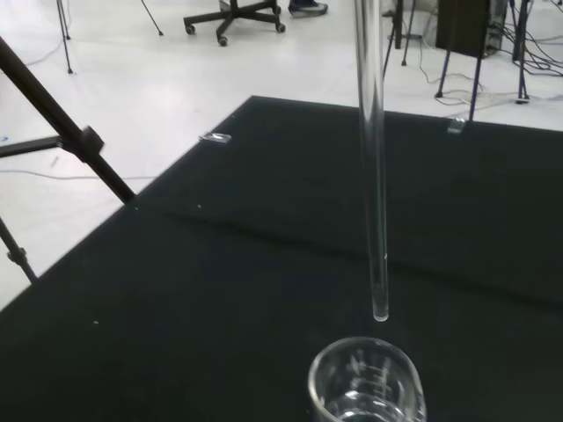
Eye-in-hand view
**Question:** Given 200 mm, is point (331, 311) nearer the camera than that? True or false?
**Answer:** false

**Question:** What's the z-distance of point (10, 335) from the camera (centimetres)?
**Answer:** 52.0 cm

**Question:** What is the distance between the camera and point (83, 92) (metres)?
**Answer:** 2.767 m

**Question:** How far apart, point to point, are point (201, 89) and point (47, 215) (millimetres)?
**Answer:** 1091 mm

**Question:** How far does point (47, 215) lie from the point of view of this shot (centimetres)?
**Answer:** 188.0 cm

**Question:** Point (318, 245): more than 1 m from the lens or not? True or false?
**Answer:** false

